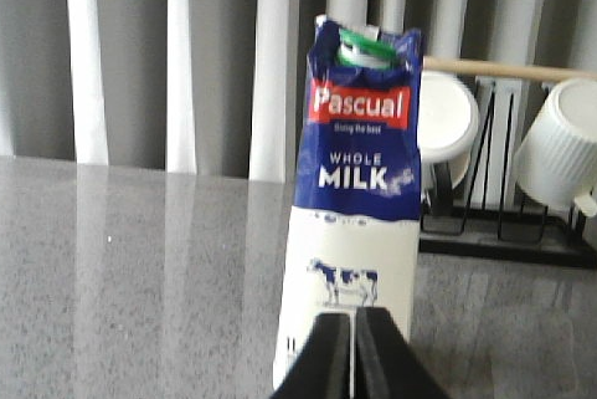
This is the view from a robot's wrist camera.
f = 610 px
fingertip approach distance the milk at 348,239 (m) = 0.185
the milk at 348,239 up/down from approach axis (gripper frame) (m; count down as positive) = 0.055
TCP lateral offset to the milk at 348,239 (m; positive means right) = -0.005
